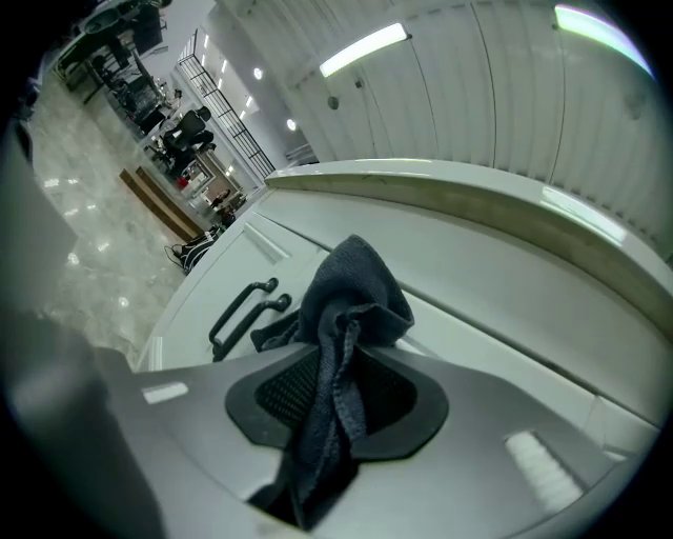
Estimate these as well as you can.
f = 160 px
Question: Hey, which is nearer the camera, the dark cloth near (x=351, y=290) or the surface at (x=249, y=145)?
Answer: Of the dark cloth near (x=351, y=290) and the surface at (x=249, y=145), the camera is closer to the dark cloth near (x=351, y=290).

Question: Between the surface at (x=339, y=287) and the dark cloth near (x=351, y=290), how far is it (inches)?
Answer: As the crow flies, the dark cloth near (x=351, y=290) to the surface at (x=339, y=287) is 0.3 inches.

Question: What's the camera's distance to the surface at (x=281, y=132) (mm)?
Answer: Measured from the camera, the surface at (x=281, y=132) is 4717 millimeters away.

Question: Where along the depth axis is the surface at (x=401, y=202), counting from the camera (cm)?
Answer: From where the picture was taken, the surface at (x=401, y=202) is about 16.7 centimeters away.

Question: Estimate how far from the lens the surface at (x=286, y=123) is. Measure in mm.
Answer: The range from the camera to the surface at (x=286, y=123) is 4539 millimeters.

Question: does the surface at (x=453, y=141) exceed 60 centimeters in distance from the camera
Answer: Yes.

